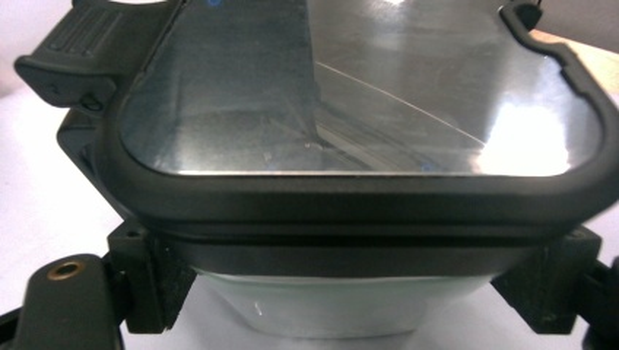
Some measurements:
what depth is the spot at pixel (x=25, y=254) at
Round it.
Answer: Approx. 13 cm
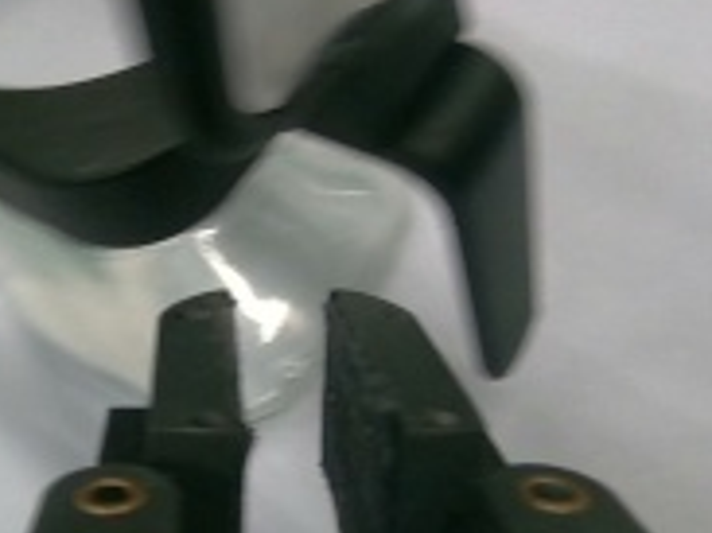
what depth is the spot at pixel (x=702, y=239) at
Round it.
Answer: Approx. 18 cm
